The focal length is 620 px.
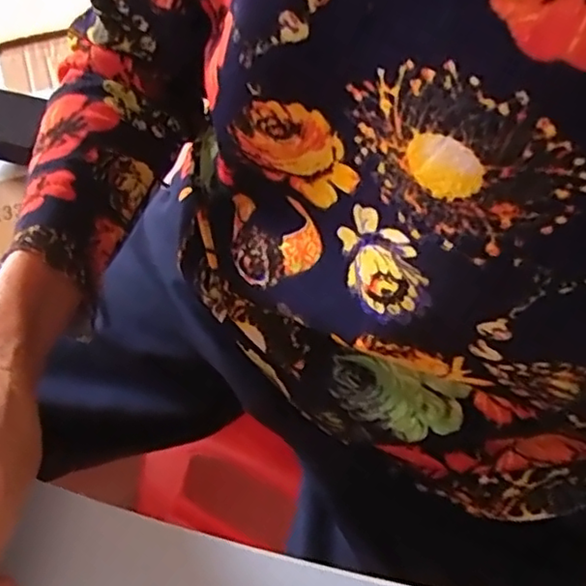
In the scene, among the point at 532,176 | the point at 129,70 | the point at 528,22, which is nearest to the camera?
the point at 528,22

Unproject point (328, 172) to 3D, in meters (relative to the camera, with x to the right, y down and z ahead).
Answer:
(0.014, -0.053, 0.272)

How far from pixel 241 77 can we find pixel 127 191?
110 millimetres

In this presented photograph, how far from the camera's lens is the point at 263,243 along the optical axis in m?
0.336

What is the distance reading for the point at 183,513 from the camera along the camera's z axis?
758 mm

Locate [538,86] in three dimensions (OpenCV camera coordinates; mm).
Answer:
(67, -59, 187)

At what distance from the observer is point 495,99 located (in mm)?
194

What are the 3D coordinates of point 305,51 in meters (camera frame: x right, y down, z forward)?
(0.003, -0.089, 0.227)

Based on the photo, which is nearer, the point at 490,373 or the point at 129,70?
the point at 490,373

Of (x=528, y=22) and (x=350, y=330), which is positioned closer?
(x=528, y=22)

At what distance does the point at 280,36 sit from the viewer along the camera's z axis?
225mm

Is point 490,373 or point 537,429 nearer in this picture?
point 490,373

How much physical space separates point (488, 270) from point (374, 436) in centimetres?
14.4

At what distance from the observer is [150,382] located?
1.484ft

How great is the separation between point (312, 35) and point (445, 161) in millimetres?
64

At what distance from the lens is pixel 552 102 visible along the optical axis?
0.190m

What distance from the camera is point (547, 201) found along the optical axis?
21.6 centimetres

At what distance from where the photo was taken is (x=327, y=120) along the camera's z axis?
0.818ft

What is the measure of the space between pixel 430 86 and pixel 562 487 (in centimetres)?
24.7

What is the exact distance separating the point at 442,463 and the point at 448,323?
12.5cm

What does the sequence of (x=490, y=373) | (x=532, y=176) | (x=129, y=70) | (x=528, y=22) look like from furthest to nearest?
1. (x=129, y=70)
2. (x=490, y=373)
3. (x=532, y=176)
4. (x=528, y=22)

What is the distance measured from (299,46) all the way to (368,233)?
84 millimetres

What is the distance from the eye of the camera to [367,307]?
0.290m
